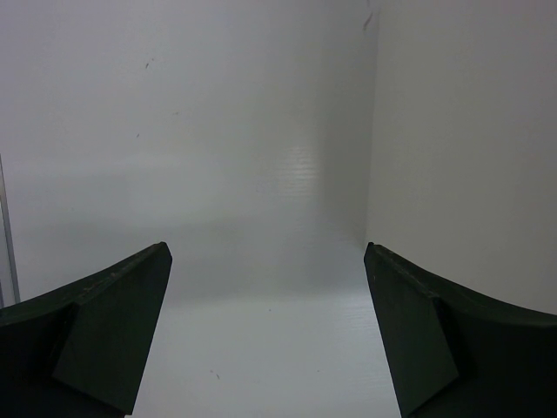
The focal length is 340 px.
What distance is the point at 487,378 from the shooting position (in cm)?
6.4

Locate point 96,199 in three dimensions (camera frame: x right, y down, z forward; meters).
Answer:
(-0.173, -0.009, 0.316)

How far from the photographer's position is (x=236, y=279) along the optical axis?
335mm

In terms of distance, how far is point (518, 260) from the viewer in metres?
0.367

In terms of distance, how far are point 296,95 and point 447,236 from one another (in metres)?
0.211

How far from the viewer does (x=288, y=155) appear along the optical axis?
33.0cm

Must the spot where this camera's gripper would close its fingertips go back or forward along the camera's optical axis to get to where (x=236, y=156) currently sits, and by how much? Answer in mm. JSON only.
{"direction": "forward", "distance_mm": 176}

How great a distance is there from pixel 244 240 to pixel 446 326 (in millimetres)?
266

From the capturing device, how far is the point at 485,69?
34.0 centimetres

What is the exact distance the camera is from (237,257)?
1.095 feet

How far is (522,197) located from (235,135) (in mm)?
308

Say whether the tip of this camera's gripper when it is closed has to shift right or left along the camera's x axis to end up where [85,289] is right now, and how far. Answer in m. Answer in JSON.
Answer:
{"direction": "left", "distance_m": 0.048}

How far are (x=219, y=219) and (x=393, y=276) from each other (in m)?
0.237

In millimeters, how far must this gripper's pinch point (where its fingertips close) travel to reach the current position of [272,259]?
191

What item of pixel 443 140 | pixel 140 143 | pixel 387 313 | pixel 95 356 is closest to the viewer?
pixel 95 356

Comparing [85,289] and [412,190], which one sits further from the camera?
[412,190]

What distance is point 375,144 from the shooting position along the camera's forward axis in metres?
0.336

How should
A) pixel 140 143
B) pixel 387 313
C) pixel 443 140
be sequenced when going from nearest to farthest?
pixel 387 313 < pixel 140 143 < pixel 443 140

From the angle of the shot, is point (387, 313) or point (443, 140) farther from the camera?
point (443, 140)

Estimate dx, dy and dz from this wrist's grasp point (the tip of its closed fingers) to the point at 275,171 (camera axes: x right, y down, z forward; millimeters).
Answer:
(1, -55, 181)

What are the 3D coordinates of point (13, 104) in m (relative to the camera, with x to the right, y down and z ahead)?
(-0.240, -0.094, 0.302)

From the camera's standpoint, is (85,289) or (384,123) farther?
(384,123)

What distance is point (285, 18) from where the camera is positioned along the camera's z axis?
31.9cm

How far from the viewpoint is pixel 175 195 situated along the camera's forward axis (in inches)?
12.71

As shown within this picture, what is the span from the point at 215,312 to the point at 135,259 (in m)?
0.229

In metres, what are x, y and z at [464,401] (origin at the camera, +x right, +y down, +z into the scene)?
(0.041, 0.043, 0.076)

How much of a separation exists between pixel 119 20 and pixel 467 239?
40.0 cm
